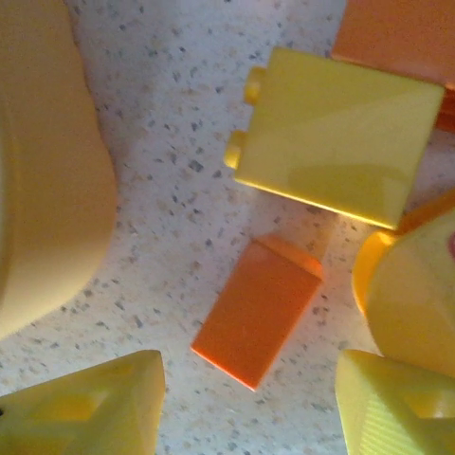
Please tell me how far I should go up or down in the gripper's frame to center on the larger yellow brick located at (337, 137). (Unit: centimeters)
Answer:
The up/down move of the end effector in its own frame that lines it up with the larger yellow brick located at (337, 137) is 5.5 centimeters up.
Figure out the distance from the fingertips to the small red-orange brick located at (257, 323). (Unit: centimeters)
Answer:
I'd put it at 1.5 centimeters.
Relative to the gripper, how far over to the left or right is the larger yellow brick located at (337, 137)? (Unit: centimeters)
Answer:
For the larger yellow brick located at (337, 137): 1.9 centimeters right.
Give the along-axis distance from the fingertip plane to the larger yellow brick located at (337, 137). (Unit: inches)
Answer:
The larger yellow brick located at (337, 137) is 0.5 inches ahead.
